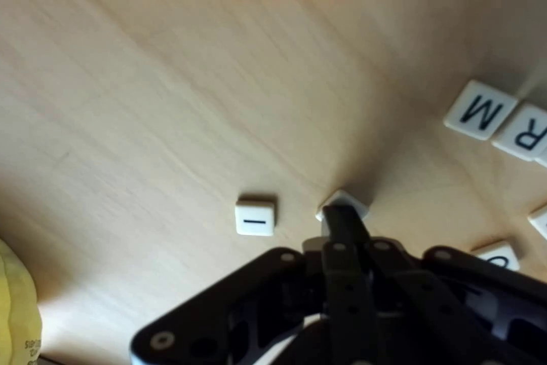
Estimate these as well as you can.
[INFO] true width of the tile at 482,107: 2.0 cm
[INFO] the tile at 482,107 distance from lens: 13.6 cm
